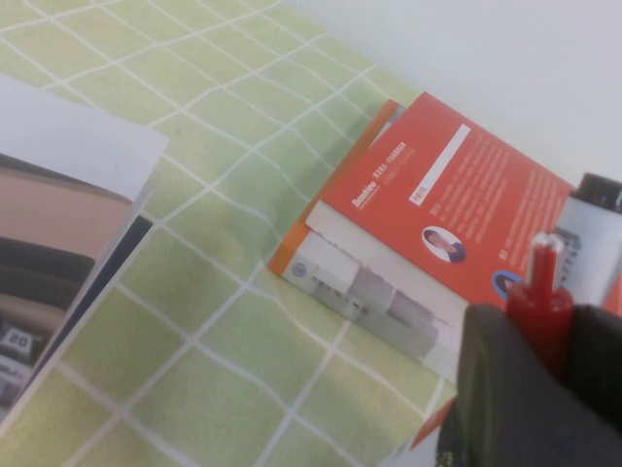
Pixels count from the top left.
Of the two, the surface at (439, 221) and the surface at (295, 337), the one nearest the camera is the surface at (295, 337).
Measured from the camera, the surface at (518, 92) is 17.3 inches away.
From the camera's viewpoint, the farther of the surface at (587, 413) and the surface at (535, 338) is the surface at (535, 338).
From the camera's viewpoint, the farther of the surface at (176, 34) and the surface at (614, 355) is the surface at (176, 34).
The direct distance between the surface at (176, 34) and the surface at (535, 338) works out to 13.4 inches.
